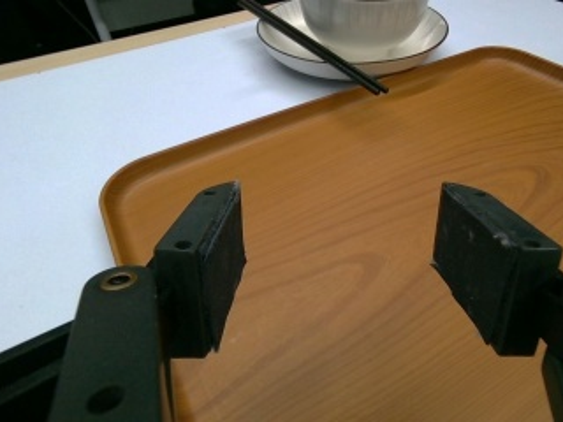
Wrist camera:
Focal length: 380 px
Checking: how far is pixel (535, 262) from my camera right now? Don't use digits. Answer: seven centimetres
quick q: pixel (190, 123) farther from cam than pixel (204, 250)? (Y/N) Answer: Y
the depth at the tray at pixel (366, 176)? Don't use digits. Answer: twenty-four centimetres
